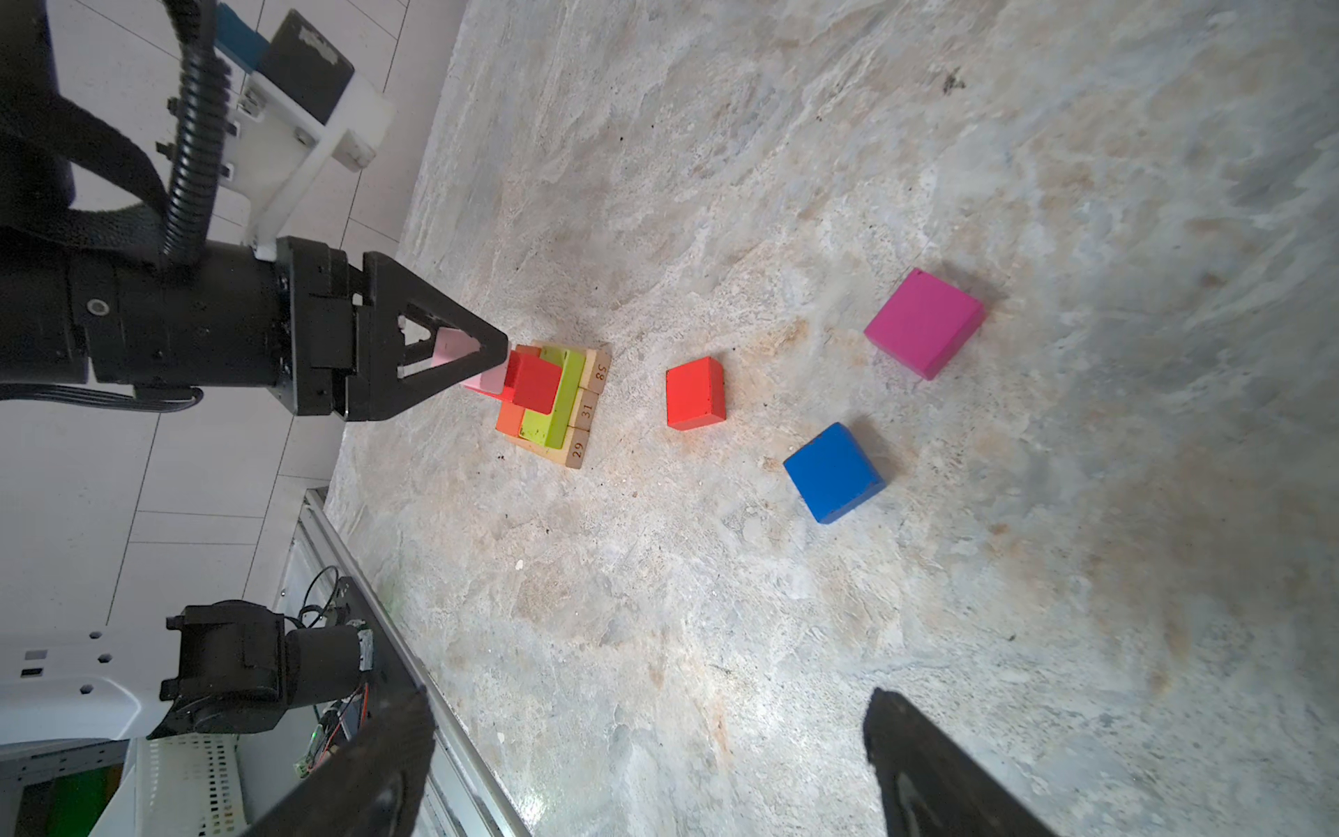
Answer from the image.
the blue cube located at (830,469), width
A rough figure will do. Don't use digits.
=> thirty millimetres
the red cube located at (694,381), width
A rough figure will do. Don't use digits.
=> thirty-one millimetres
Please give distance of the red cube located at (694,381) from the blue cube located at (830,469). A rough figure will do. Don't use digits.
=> eighty-four millimetres
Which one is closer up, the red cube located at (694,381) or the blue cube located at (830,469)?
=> the blue cube
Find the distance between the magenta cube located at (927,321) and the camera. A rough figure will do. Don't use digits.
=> one hundred eighty-three millimetres
